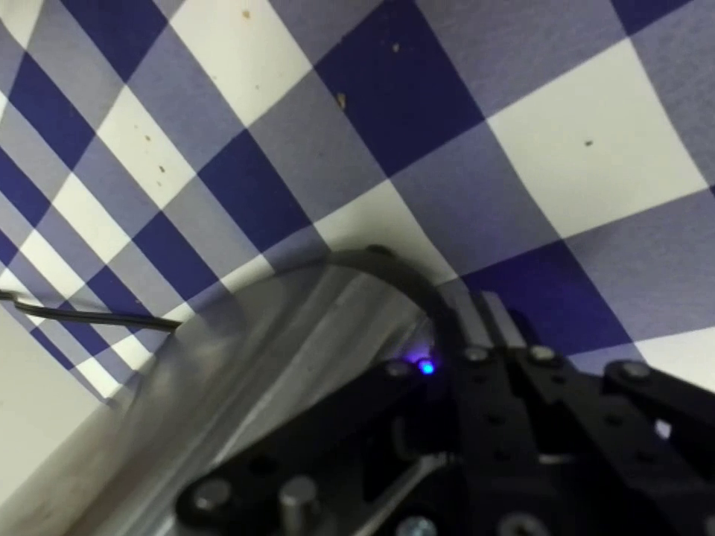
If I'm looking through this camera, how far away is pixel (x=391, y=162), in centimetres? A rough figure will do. about 19 cm
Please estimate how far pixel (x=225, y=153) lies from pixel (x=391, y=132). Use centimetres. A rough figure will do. about 8 cm
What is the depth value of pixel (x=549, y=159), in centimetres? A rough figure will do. about 16 cm
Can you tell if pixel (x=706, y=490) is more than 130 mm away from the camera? no
